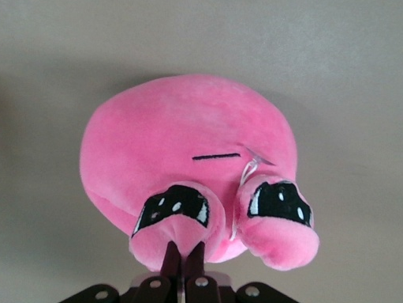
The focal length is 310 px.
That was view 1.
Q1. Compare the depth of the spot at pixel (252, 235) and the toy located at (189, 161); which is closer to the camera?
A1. The spot at pixel (252, 235).

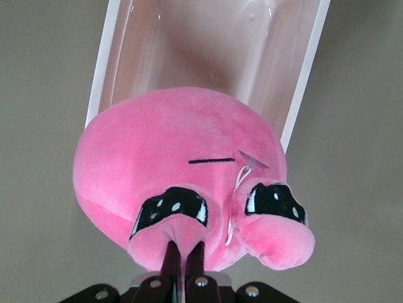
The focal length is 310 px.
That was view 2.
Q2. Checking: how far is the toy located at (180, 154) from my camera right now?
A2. 0.208 m.

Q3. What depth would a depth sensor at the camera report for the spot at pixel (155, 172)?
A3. 0.204 m.

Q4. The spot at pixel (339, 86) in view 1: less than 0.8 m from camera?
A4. Yes.

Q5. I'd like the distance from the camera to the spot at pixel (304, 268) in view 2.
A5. 0.558 m.

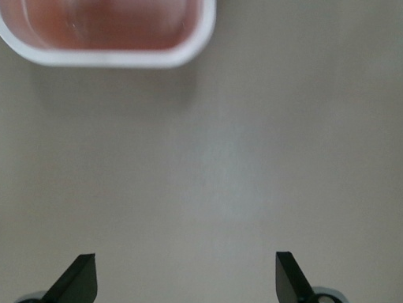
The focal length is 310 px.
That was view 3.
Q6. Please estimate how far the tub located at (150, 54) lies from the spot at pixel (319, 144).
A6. 0.323 m.

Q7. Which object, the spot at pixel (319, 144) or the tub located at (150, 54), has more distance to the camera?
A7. The spot at pixel (319, 144).

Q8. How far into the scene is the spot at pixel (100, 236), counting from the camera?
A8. 0.524 m.

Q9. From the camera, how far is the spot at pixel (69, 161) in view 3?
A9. 0.493 m.

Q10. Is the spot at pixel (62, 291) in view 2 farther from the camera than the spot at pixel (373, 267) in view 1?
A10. Yes.

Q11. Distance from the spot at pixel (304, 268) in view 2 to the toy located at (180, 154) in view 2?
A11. 0.457 m.

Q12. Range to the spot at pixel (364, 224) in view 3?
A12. 0.540 m.

